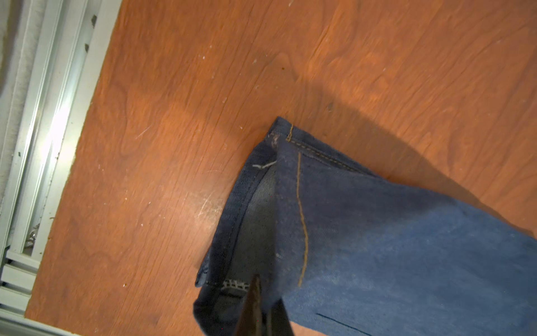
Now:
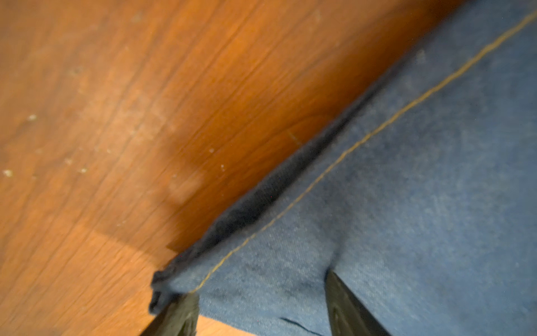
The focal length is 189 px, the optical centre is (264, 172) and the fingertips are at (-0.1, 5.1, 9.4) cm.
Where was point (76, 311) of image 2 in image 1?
[164, 299]
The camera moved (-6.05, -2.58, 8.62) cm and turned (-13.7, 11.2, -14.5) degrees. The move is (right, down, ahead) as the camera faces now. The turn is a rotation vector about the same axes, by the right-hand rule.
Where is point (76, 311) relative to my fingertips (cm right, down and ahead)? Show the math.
Match in image 1: (164, 299)
Lens distortion: small
Without the rotation = (164, 299) rotated by (13.7, -11.2, 14.5) degrees = (101, 222)
Disparity in y = 222 − 311 = -89 px
Pixels from centre = 222 − 172 = 50 px
Depth = (focal length × move down − pixels from centre × move ahead) / disparity = (189 × (-2.58) − 50 × 8.62) / (-89) = (-487.62 − 431) / (-89) = -918.62 / (-89) = 10.3 cm
Right of the camera ≈ -10.4 cm
Down from the camera ≈ 7.1 cm
From the fingertips = (right, down, depth) − fingertips = (-10.4, 7.1, 10.3) − (-0.1, 5.1, 9.4) = (-10.3, 2.0, 0.9) cm
Would the fingertips close on that exact spot? no
